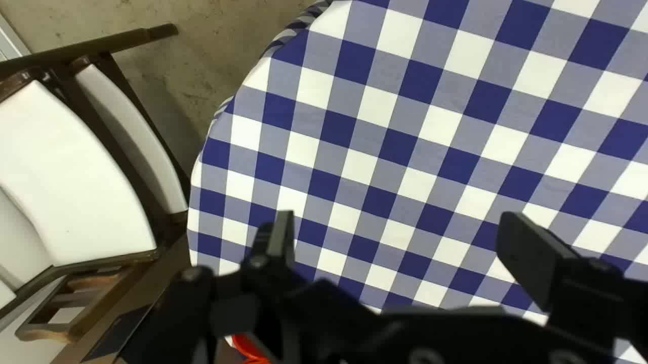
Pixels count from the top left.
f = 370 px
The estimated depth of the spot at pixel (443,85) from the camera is 44.1 centimeters.
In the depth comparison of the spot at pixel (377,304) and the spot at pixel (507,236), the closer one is the spot at pixel (507,236).
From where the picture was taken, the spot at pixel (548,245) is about 12.9 centimeters away.
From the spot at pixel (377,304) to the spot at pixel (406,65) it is 39.4 centimeters.
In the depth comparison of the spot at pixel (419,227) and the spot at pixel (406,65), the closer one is the spot at pixel (406,65).
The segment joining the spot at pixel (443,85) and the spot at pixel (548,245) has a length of 34.7 centimeters.
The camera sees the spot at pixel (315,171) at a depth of 53.4 centimeters.
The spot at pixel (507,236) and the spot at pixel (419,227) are 39.6 centimeters apart.
